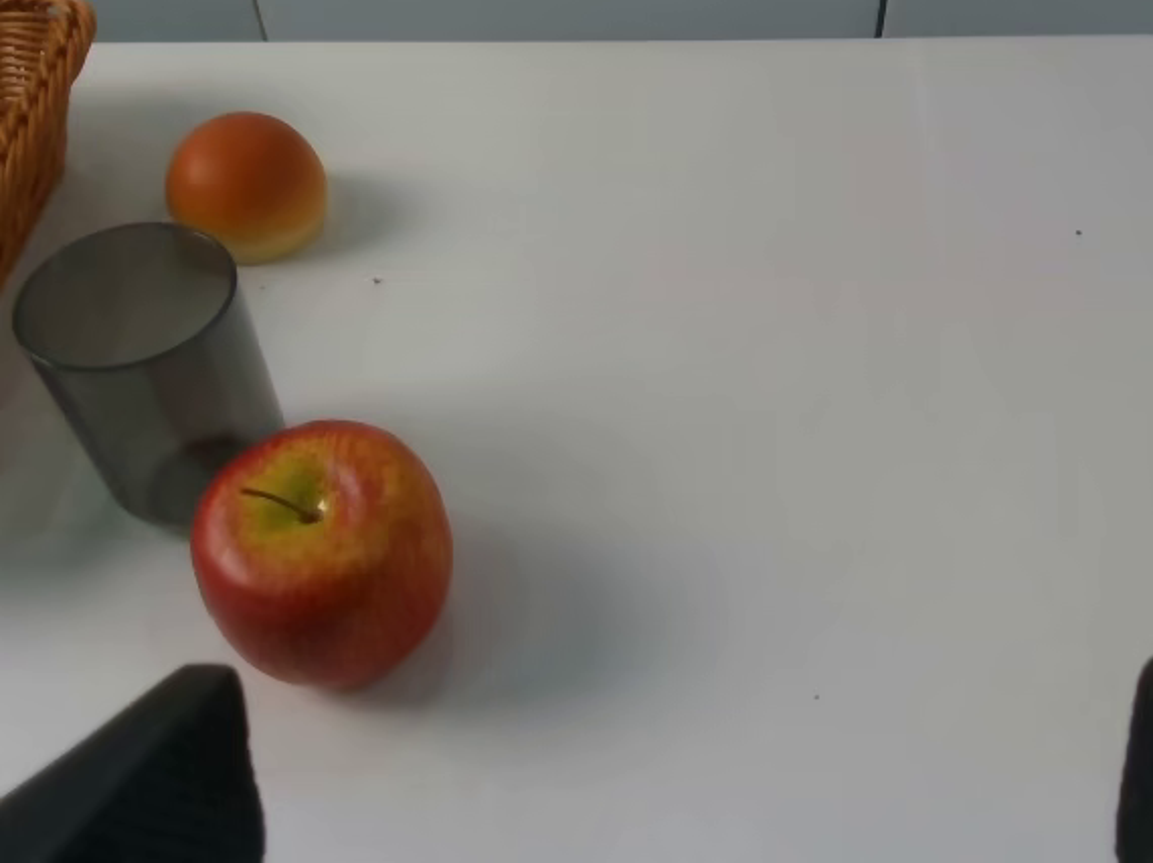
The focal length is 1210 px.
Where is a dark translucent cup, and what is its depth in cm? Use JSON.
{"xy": [148, 368], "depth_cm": 37.5}
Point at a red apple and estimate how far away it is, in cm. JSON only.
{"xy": [320, 552], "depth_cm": 35.9}
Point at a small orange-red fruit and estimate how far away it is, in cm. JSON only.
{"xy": [249, 186], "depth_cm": 51.7}
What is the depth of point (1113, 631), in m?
0.41
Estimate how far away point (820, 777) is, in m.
0.38
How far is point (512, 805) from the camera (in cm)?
37.3
